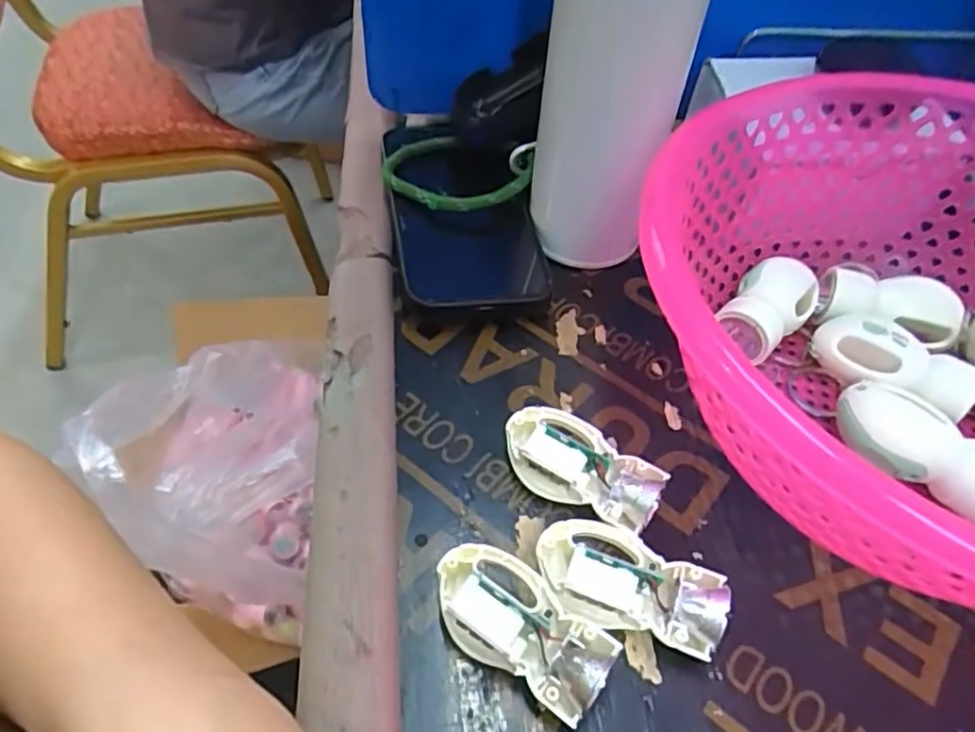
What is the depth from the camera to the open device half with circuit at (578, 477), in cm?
26.7
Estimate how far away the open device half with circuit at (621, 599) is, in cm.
23.7
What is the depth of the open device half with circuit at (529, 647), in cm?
22.7
